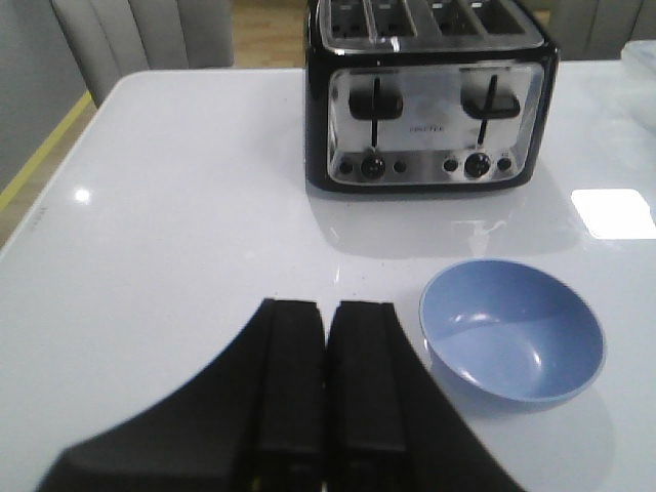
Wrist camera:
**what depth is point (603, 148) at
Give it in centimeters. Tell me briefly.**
Point (603, 148) sits 66.5 centimeters from the camera.

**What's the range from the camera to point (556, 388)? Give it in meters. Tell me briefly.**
Looking through the camera, point (556, 388) is about 0.375 meters away.

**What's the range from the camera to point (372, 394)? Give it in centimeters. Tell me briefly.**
Point (372, 394) is at a depth of 8.3 centimeters.

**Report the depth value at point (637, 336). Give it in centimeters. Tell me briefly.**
Relative to the camera, point (637, 336) sits at a depth of 43.9 centimeters.

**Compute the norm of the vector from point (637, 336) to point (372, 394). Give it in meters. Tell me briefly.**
The real-world distance between point (637, 336) and point (372, 394) is approximately 0.447 meters.

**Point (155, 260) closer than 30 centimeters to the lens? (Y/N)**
N

